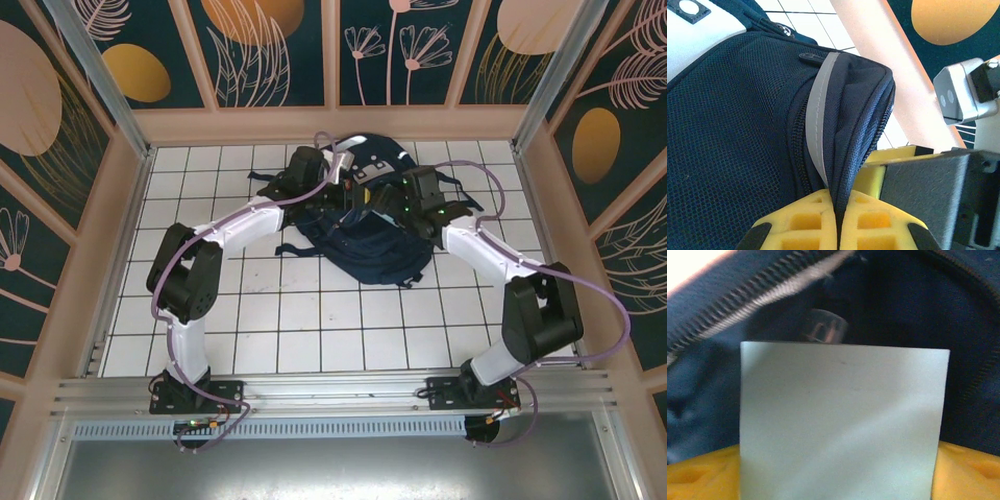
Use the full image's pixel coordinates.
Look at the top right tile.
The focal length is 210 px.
nearest to cam (the surface at (x=904, y=92)|the backpack @ (x=734, y=156)): the backpack @ (x=734, y=156)
nearest to cam (the surface at (x=960, y=179)|the surface at (x=754, y=171)): the surface at (x=960, y=179)
nearest to cam (the surface at (x=710, y=126)|the surface at (x=803, y=110)): the surface at (x=803, y=110)
camera depth of the surface at (x=957, y=17): 47 centimetres
